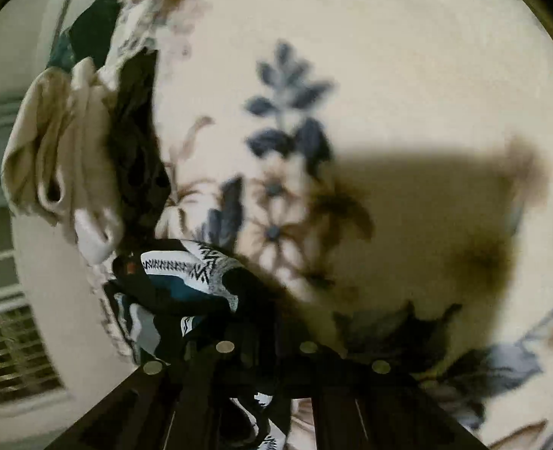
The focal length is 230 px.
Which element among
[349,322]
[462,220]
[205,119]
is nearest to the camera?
[462,220]

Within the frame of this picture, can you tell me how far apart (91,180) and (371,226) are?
238mm

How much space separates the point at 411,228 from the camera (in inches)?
3.43

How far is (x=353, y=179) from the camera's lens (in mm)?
101

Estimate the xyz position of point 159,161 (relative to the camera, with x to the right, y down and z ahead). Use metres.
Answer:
(-0.109, -0.061, 0.196)

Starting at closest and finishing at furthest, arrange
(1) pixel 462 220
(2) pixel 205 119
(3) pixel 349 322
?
(1) pixel 462 220 < (3) pixel 349 322 < (2) pixel 205 119

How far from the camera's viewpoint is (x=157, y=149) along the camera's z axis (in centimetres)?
19.9

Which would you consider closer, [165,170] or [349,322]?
[349,322]

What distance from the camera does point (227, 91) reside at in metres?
0.14

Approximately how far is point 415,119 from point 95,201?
0.834ft

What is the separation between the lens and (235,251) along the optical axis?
0.15 metres

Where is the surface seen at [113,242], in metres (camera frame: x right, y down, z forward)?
(-0.163, 0.015, 0.193)

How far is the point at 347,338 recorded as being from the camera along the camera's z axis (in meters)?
0.11

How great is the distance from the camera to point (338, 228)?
108 mm

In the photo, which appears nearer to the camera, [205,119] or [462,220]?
[462,220]

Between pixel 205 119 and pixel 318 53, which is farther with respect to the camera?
pixel 205 119

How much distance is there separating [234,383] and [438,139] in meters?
0.12

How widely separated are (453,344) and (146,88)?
1.072 feet

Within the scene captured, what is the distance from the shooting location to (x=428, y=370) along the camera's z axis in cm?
8.0

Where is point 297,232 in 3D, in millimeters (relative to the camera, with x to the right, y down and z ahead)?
(11, 4, 122)

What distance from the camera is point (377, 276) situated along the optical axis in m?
0.10

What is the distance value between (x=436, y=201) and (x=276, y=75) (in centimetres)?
10.7

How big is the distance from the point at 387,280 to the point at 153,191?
0.672 feet
